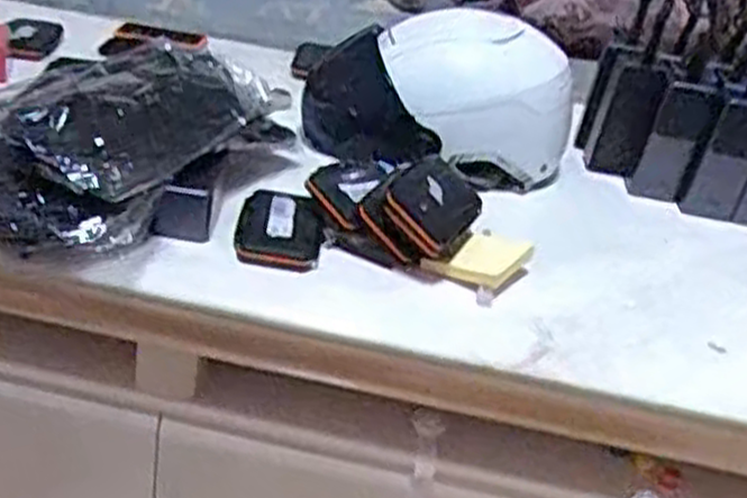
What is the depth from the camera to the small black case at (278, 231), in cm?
83.4
